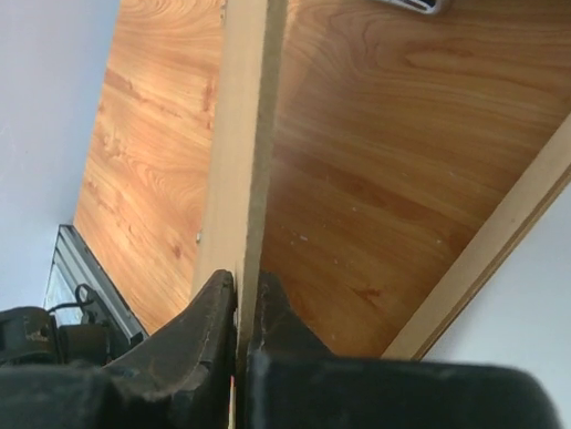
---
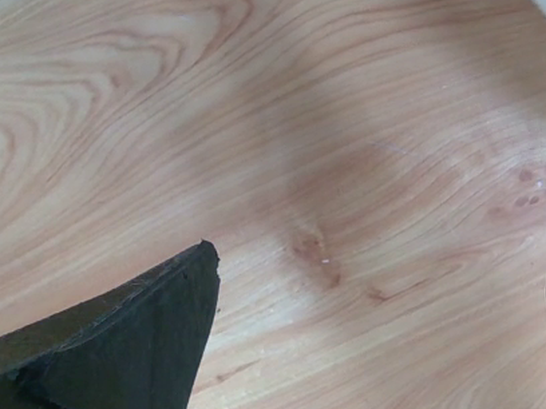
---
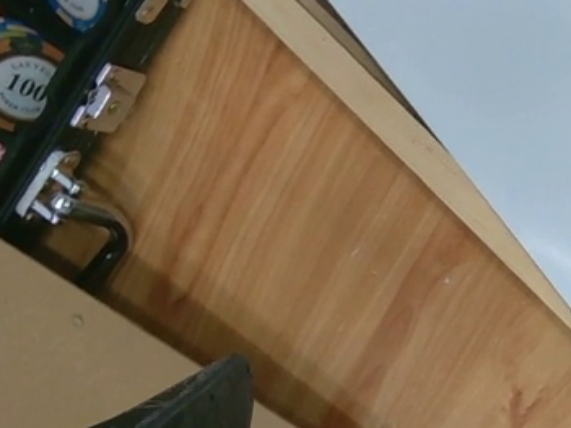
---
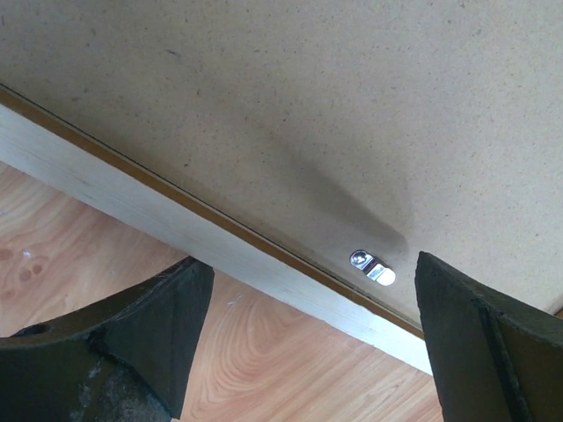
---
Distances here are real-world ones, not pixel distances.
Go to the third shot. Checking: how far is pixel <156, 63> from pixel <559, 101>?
It's about 6.6 inches.
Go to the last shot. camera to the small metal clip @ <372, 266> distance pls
That's 6.5 inches.
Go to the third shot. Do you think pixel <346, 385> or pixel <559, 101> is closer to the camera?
pixel <559, 101>
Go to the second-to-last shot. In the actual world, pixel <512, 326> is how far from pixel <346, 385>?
Close to 3.0 inches.
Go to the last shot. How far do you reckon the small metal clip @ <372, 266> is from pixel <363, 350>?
~2.3 inches
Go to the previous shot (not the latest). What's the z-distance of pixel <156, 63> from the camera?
12.8 inches, roughly.
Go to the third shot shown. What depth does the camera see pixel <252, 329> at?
Looks like 12.4 inches.
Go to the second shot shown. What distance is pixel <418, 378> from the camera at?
Around 9.9 inches.
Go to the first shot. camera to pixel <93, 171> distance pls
Its depth is about 28.9 inches.
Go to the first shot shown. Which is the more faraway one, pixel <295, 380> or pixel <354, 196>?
Pixel <354, 196>, I'd say.
